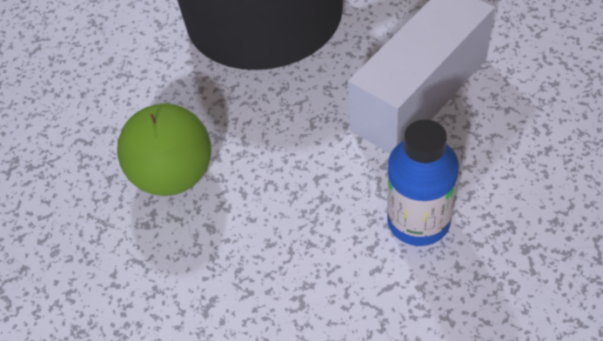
Quick one: the bottle at (421,184) nearer the lens than the block at (419,67)?
Yes
How far back from the lens is pixel (391,131)? (Unit: m) Just the number.
0.653
what is distance of pixel (132,164) to the camera
(Unit: m) Just the number.
0.624
How far is pixel (411,43) from where the picture was taken? (Unit: m) Just the number.
0.663
